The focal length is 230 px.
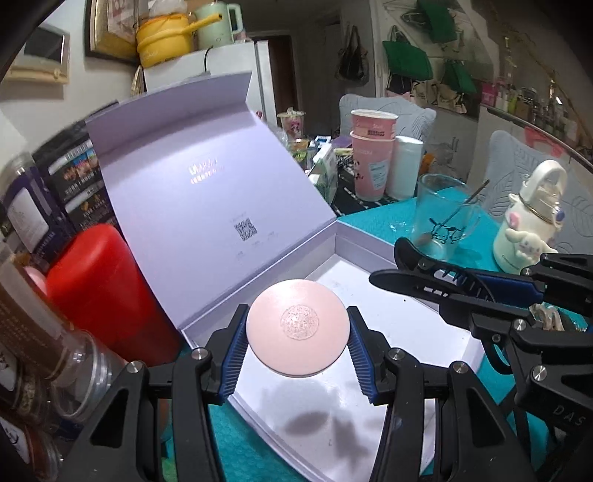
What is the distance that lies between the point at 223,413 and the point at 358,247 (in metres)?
0.24

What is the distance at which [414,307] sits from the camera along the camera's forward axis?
0.770 ft

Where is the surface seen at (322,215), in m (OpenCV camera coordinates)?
(0.033, -0.042, 0.273)

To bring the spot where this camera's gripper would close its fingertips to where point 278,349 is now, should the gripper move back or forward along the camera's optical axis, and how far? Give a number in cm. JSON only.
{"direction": "back", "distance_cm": 3.7}

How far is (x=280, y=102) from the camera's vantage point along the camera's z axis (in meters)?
3.21

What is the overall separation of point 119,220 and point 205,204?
93mm

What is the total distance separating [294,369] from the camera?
88 mm

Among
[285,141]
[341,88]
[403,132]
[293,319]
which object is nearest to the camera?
[293,319]

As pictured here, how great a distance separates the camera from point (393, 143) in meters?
0.35

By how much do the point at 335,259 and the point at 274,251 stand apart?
4.14 inches

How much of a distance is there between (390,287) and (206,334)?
0.17 meters

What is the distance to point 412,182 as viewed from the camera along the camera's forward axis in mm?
407

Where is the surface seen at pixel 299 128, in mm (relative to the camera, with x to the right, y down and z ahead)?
(14, -408, 680)

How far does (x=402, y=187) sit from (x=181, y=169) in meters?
0.40

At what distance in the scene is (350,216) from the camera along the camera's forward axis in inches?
14.64

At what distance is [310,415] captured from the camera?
162 millimetres

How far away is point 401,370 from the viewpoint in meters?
0.07

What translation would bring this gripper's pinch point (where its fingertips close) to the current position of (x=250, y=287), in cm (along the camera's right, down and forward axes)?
(-4.4, 0.1, 8.9)

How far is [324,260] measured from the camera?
0.30 metres

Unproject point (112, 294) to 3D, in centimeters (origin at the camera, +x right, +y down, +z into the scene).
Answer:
(-14.8, 3.5, 13.8)

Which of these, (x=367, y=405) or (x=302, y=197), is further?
(x=302, y=197)

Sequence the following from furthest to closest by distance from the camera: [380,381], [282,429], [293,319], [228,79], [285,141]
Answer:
[285,141]
[228,79]
[282,429]
[293,319]
[380,381]

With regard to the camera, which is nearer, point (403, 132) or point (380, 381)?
point (380, 381)

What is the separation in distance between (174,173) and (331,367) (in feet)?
0.84

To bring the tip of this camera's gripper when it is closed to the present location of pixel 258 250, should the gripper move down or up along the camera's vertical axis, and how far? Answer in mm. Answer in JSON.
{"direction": "up", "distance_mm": 35}

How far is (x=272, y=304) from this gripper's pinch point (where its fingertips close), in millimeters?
27

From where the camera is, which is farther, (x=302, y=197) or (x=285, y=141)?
(x=285, y=141)
